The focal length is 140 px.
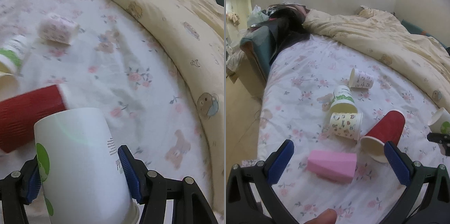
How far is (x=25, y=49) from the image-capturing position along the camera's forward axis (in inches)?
9.17

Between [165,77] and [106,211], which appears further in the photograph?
[165,77]

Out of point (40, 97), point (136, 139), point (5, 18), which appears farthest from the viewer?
point (5, 18)

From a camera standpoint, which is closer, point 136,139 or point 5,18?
point 136,139

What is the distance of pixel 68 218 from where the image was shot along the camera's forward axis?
0.057m

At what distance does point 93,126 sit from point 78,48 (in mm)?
271

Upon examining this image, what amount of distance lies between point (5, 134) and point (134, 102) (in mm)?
235

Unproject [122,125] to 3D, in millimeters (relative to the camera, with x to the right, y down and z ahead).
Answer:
(20, 25, 252)

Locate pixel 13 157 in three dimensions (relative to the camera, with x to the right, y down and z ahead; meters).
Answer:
(-0.186, 0.090, 0.197)

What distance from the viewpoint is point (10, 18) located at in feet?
0.896

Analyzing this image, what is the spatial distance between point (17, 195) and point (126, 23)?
1.378 feet

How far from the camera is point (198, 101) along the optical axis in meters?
0.238

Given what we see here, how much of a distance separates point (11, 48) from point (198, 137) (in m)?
0.451

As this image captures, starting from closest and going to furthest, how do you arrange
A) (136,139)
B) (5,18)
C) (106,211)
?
1. (106,211)
2. (136,139)
3. (5,18)

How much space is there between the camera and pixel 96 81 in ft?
0.901

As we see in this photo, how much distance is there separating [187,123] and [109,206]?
26.6 centimetres

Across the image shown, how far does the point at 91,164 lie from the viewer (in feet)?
0.228

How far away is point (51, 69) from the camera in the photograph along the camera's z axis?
263 mm

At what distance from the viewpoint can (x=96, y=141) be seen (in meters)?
0.078

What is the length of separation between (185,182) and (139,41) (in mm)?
327

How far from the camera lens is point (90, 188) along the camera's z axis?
0.209 ft

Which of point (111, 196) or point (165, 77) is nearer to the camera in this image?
point (111, 196)

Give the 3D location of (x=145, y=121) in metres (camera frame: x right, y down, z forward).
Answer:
(0.065, 0.017, 0.257)
